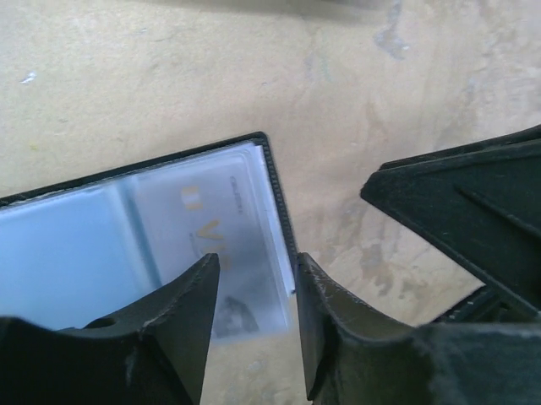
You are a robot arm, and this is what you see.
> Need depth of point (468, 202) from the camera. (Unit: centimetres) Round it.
12 cm
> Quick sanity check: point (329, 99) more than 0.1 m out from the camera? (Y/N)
Y
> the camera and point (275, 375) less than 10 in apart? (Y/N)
Y
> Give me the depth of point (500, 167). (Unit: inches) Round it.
5 in
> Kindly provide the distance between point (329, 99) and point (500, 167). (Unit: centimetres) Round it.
13 cm
